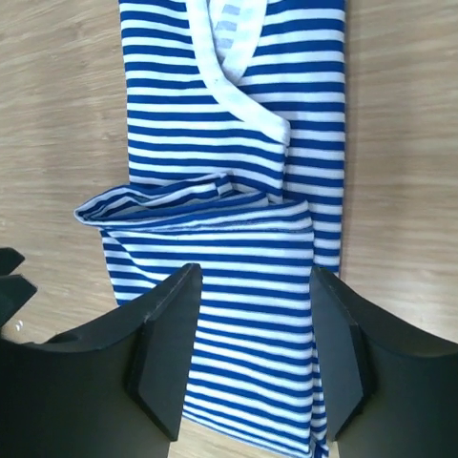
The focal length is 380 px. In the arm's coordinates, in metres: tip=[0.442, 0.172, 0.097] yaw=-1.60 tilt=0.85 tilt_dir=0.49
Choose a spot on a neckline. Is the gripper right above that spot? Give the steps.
Neckline: pixel (218, 76)
Spot straight below the gripper: (311, 245)
Offset right in the picture ≈ -0.054 m
Offset up in the picture ≈ 0.091 m
Picture right, in the arm's axes = (cos(yaw), sin(yaw)) = (cos(-1.60), sin(-1.60)) = (-0.029, -1.000)
Picture up, in the arm's axes = (-sin(yaw), cos(yaw)) = (1.000, -0.029)
Move = offset right × picture right + offset up × picture up = -0.054 × (-0.029, -1.000) + 0.091 × (1.000, -0.029) = (0.093, 0.051) m
Goal = tip + move = (0.442, 0.172) + (0.093, 0.051) = (0.535, 0.223) m
Length of the move = √(0.093² + 0.051²) = 0.106 m
Lined up (within 0.02 m)? 0.106 ≥ 0.02, so no
